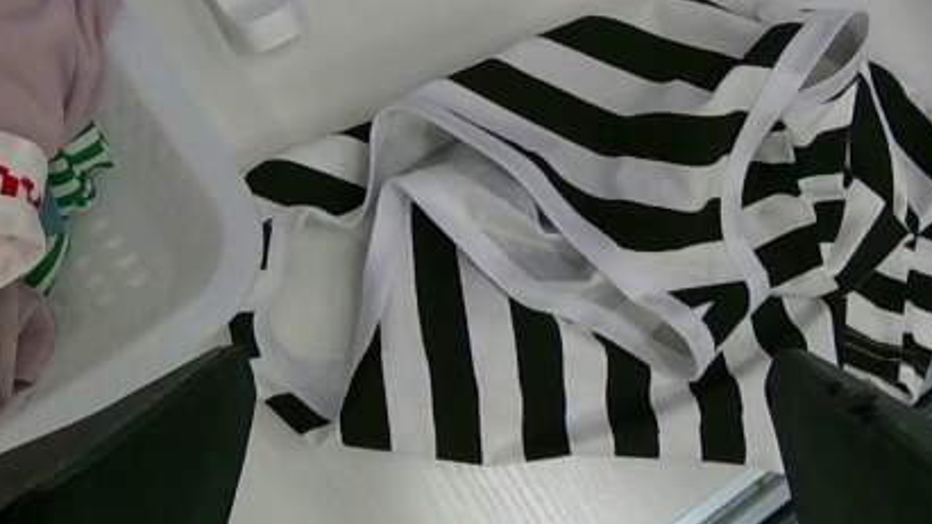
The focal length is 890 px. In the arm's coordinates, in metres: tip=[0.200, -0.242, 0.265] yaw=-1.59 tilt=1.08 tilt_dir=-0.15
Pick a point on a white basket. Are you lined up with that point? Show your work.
White basket: at (159, 268)
Where the gripper would land if lowered straight down: (396, 413)
Offset right in the picture ≈ -0.101 m
Offset up in the picture ≈ 0.060 m
Picture right, in the arm's axes = (cos(yaw), sin(yaw)) = (cos(-1.59), sin(-1.59)) = (-0.019, -1.000)
Picture up, in the arm's axes = (-sin(yaw), cos(yaw)) = (1.000, -0.019)
Move = offset right · picture right + offset up · picture up = -0.101 · (-0.019, -1.000) + 0.060 · (1.000, -0.019) = (0.062, 0.100) m
New position = tip + move = (0.200, -0.242) + (0.062, 0.100) = (0.262, -0.142) m
Length of the move = √(0.062² + 0.100²) = 0.118 m
Lined up (within 0.02 m)? 0.118 ≥ 0.02, so no
